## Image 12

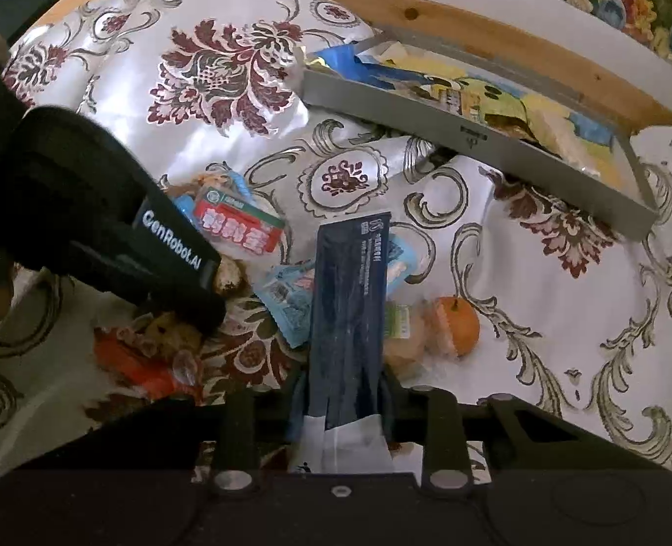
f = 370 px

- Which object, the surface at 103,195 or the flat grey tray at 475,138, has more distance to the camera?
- the flat grey tray at 475,138
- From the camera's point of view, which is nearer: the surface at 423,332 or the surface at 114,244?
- the surface at 114,244
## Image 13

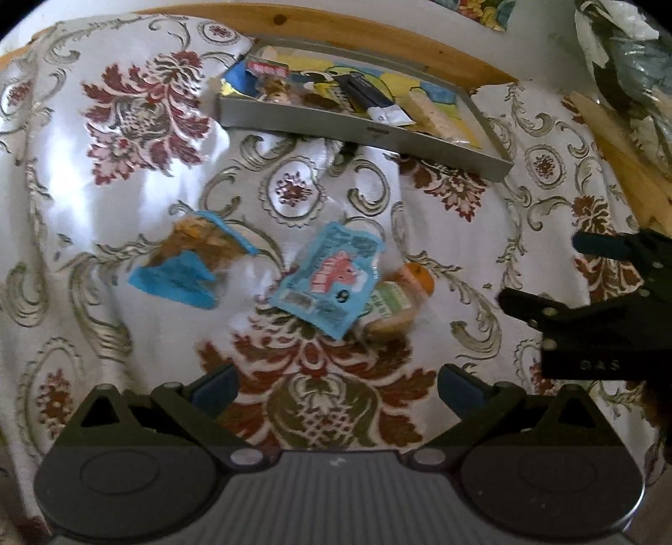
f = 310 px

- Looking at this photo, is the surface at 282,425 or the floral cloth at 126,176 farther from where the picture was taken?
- the floral cloth at 126,176
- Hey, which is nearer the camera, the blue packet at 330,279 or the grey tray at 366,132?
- the blue packet
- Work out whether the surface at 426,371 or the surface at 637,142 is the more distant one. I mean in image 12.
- the surface at 637,142
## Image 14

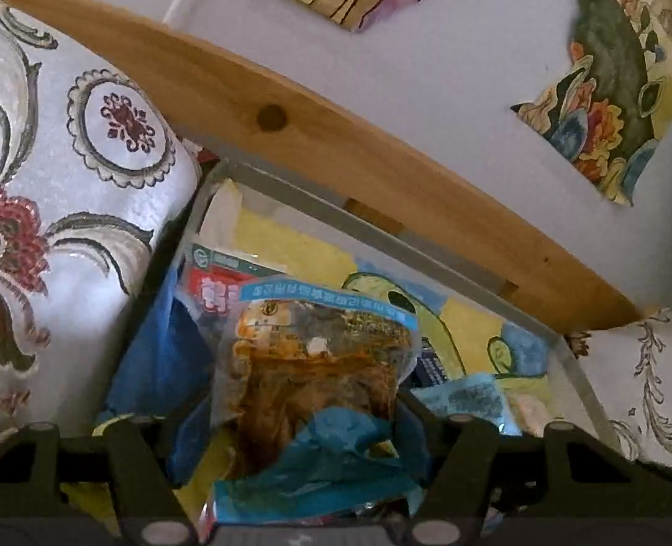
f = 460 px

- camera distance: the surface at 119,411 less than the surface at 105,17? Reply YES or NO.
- YES
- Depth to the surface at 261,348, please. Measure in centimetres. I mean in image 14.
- 15.1 cm
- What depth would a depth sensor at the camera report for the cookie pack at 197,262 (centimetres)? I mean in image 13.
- 20.4 cm
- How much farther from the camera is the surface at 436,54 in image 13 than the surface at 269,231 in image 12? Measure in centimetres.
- 17.4 cm
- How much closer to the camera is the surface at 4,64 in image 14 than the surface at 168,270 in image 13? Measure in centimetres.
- 6.8 cm
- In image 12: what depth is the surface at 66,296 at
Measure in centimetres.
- 16.3 cm
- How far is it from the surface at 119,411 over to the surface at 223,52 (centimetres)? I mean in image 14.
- 23.7 cm
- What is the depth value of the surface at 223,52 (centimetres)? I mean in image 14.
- 26.9 cm
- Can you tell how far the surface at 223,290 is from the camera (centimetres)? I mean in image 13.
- 21.6 cm
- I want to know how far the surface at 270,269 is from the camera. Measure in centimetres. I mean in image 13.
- 24.0 cm
